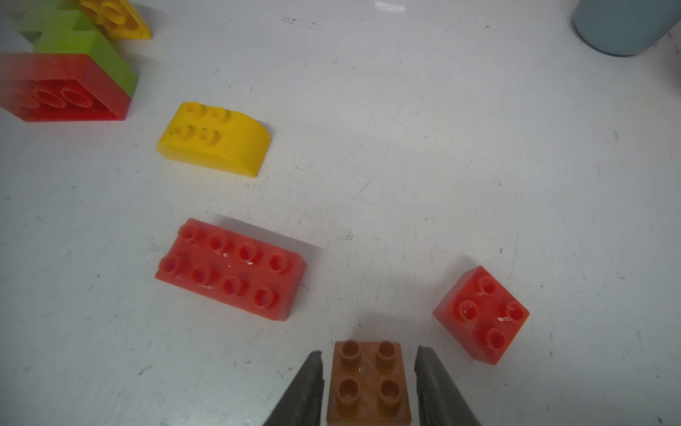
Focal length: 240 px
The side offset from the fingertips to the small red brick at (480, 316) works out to 0.056 metres to the right.
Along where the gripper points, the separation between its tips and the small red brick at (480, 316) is 0.021 metres.
